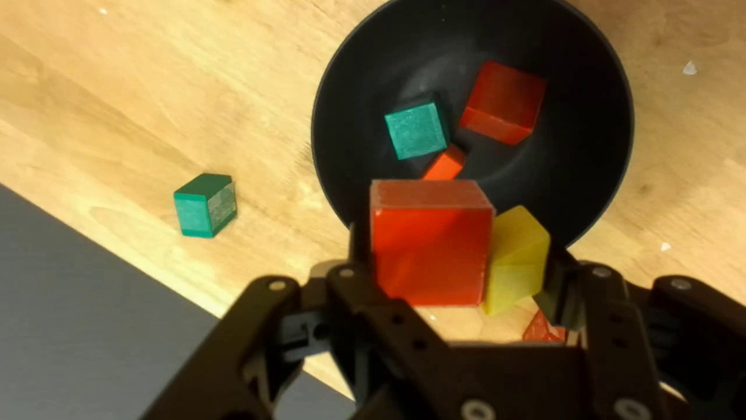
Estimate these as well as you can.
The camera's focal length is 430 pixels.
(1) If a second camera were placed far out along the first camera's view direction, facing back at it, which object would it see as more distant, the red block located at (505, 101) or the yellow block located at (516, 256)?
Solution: the yellow block
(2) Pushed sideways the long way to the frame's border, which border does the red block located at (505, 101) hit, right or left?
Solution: left
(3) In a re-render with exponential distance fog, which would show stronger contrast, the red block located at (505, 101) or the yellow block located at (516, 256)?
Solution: the yellow block
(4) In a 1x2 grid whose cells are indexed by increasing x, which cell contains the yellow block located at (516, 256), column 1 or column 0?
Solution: column 1
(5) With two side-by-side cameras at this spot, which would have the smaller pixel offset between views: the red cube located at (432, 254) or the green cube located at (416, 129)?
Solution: the green cube
